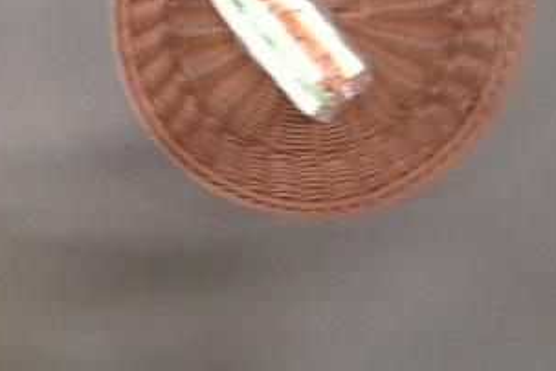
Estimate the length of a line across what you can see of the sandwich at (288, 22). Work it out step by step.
Actual size ≈ 5.2 cm
Edges: (252, 54), (313, 1)
Size in the image = √((313 − 252)² + (54 − 1)²) = 81 px
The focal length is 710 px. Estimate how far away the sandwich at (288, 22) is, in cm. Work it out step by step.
Depth = focal length × actual size / size in the image = 710 × 5.2 / 81 = 45.6 cm
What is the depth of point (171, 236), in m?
0.631
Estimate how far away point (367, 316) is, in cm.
64.8
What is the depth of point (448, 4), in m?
0.532
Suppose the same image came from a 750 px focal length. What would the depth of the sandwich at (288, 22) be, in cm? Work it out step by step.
Depth = focal length × actual size / size in the image = 750 × 5.2 / 81 = 48.1 cm
